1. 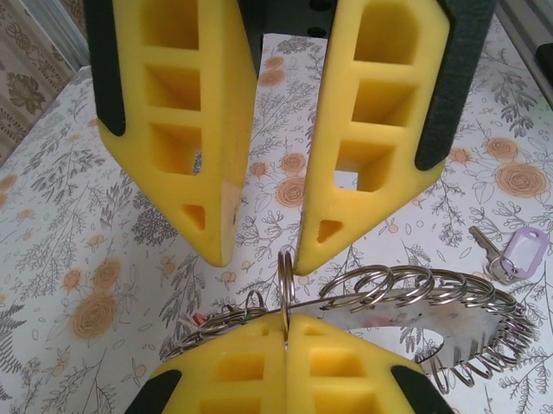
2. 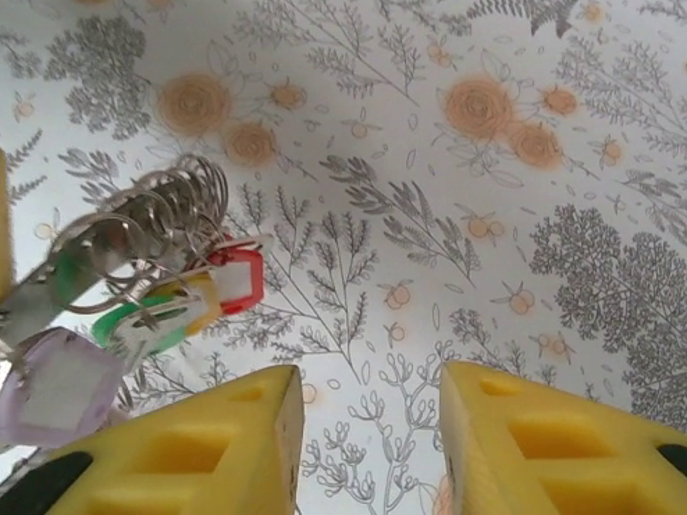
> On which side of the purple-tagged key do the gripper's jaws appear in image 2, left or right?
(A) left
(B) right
B
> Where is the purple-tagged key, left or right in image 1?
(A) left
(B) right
B
